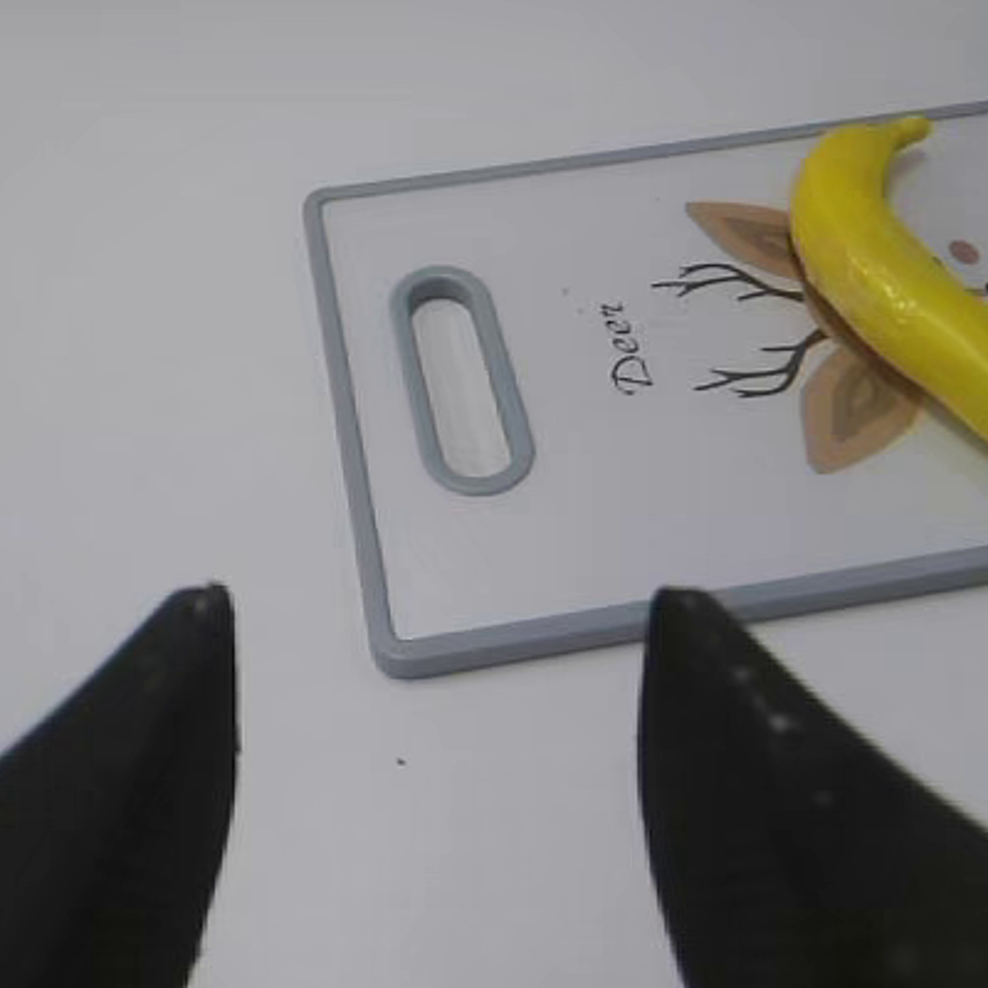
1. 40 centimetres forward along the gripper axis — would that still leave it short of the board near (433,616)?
Nope.
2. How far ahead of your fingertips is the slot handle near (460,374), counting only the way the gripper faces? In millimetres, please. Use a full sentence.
The forward distance from the fingertips along the gripper's axis to the slot handle near (460,374) is 325 millimetres.
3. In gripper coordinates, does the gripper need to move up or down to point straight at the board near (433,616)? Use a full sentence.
In the tool frame, pointing straight at the board near (433,616) requires the gripper to move down.
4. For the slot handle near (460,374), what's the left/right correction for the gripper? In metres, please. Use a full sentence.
To be in line with the slot handle near (460,374), the fingertips should slide 0.012 metres right.
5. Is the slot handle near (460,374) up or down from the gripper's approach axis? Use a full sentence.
In the gripper frame, the vertical direction toward the slot handle near (460,374) is down.
